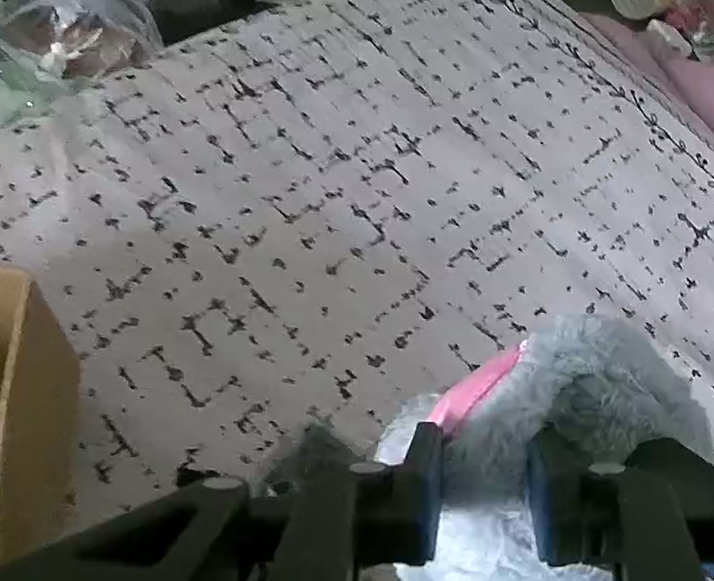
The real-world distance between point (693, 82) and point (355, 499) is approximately 24.9 in.
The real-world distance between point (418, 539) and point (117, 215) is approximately 13.1 in.
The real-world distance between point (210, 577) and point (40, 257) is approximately 13.1 in.
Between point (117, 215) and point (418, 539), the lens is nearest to point (418, 539).
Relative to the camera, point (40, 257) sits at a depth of 14.2 in.
